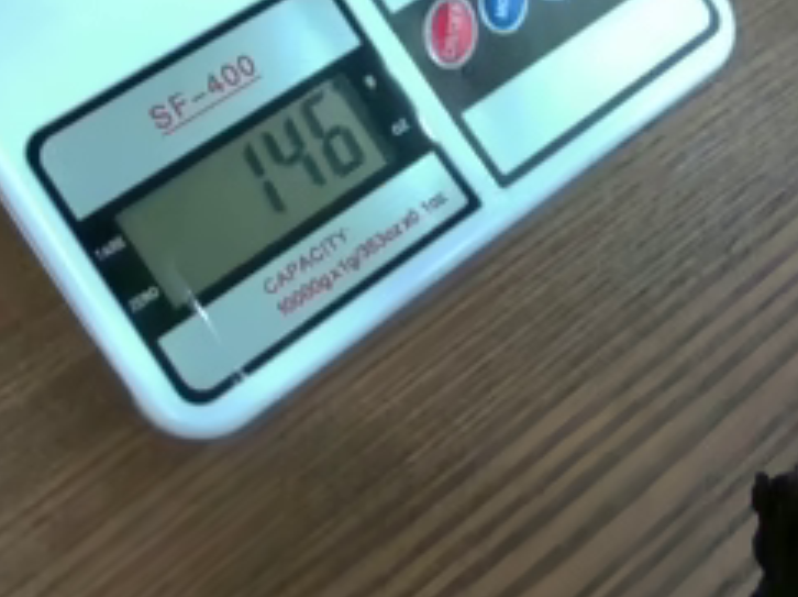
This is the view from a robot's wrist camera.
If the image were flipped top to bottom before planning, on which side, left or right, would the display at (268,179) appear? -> left
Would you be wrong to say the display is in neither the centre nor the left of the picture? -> yes
